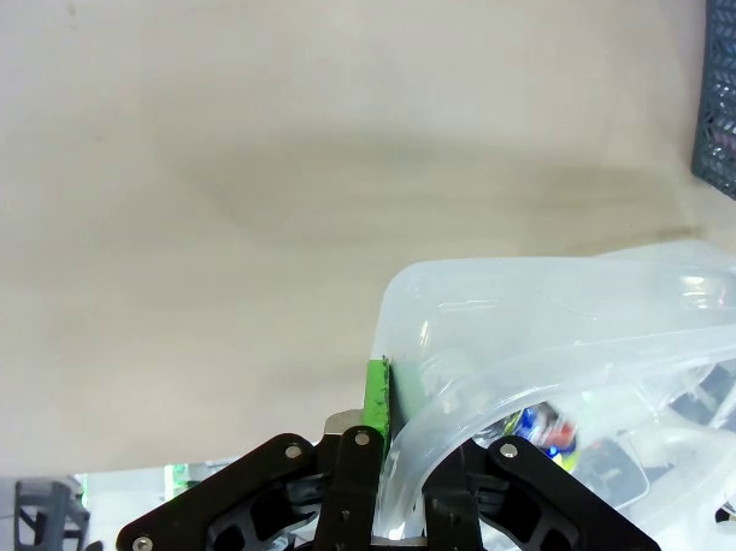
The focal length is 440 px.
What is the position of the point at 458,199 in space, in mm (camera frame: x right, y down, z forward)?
(72, -61, 341)

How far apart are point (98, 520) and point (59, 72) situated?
0.517 meters

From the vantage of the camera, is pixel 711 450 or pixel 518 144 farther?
pixel 711 450

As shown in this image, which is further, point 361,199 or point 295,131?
point 361,199

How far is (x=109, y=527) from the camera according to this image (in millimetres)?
420

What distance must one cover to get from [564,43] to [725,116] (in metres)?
0.223

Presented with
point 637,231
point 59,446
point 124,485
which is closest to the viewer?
point 59,446

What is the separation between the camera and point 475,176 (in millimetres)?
334

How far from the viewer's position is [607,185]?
1.244ft

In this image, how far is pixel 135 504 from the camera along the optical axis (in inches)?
18.23

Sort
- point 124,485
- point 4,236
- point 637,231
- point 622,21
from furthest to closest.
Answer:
point 124,485 → point 637,231 → point 622,21 → point 4,236

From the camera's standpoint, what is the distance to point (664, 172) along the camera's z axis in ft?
1.291

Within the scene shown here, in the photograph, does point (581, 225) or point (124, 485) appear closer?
point (581, 225)

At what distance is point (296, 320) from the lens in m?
0.356

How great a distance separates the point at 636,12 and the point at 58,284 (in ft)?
1.768

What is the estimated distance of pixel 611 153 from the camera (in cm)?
36.0

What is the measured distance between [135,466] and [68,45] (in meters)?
0.404

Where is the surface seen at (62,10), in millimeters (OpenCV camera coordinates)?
(-192, -168, 188)

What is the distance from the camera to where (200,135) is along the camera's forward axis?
0.262m

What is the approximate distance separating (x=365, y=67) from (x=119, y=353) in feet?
0.966

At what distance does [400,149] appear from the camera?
1.006ft

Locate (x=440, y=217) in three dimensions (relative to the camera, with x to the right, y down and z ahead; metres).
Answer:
(0.058, -0.047, 0.345)
